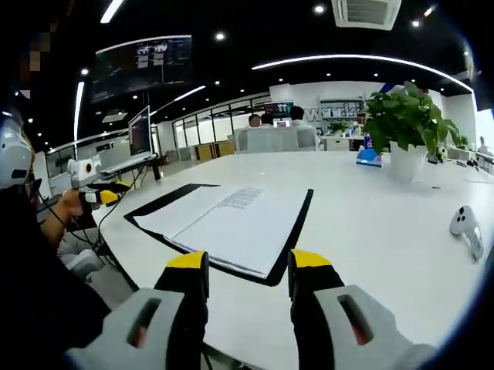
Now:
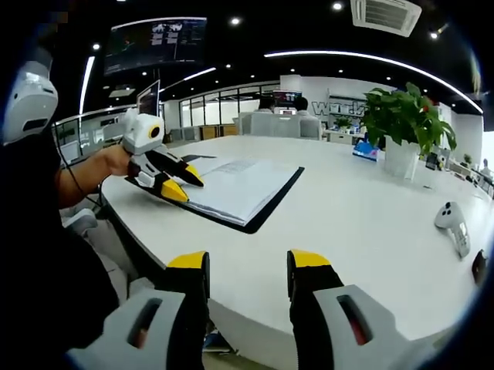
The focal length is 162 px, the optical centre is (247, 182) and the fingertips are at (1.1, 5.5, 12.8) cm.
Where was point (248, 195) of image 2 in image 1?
[265, 237]
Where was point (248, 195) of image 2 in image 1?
[264, 238]
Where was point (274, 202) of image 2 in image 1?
[292, 240]
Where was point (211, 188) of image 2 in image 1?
[220, 231]
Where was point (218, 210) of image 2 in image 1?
[233, 263]
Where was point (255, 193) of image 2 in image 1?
[271, 235]
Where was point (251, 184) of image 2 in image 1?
[263, 221]
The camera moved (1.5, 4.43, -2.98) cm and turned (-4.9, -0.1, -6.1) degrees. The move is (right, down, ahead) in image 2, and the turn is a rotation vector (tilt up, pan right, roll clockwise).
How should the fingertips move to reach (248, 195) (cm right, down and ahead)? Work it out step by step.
Same point in image 1: (265, 237)
Lens distortion: too large to triangulate
Estimated depth: about 27.5 cm
Right of the camera = (x - centre x) * depth / focal length = (248 - 247) * 27.5 / 162 = 0.2 cm
Down from the camera = (y - centre y) * depth / focal length = (195 - 182) * 27.5 / 162 = 2.2 cm
From the fingertips = (right, down, depth) - fingertips = (0.2, 2.2, 27.5) - (1.1, 5.5, 12.8) = (-0.9, -3.3, 14.7) cm
Between the fingers? no
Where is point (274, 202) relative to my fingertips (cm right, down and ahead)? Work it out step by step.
Same point in image 1: (292, 240)
Lens distortion: too large to triangulate
Estimated depth: about 27.5 cm
Right of the camera = (x - centre x) * depth / focal length = (274 - 247) * 27.5 / 162 = 4.6 cm
Down from the camera = (y - centre y) * depth / focal length = (202 - 182) * 27.5 / 162 = 3.4 cm
From the fingertips = (right, down, depth) - fingertips = (4.6, 3.4, 27.5) - (1.1, 5.5, 12.8) = (3.5, -2.1, 14.7) cm
Between the fingers? no
